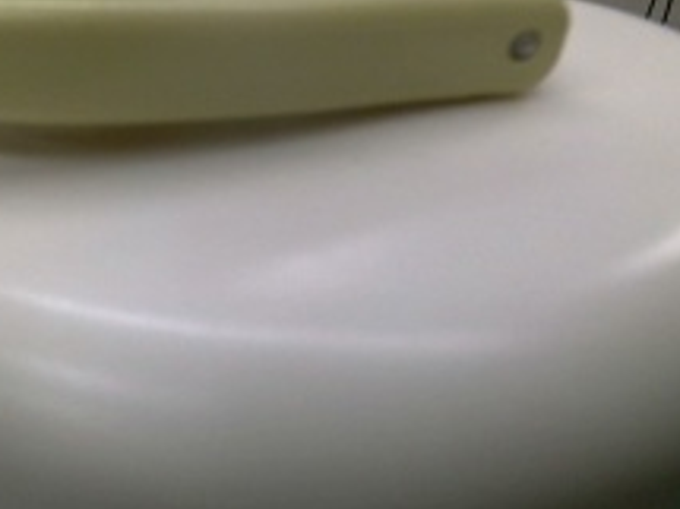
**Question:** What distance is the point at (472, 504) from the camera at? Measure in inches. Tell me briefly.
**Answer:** The point at (472, 504) appears at a camera distance of 1.7 inches.

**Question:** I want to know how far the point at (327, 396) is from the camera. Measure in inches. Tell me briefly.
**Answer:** The estimated depth of the point at (327, 396) from the camera is 1.7 inches.

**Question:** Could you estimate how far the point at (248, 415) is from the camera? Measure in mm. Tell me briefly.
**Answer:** Looking through the camera, the point at (248, 415) is about 41 millimetres away.

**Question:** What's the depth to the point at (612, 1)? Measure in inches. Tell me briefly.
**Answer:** The point at (612, 1) has a depth from the camera of 49.7 inches.

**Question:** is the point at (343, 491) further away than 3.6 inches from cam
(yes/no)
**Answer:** No

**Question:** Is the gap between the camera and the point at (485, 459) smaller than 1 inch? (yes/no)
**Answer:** No

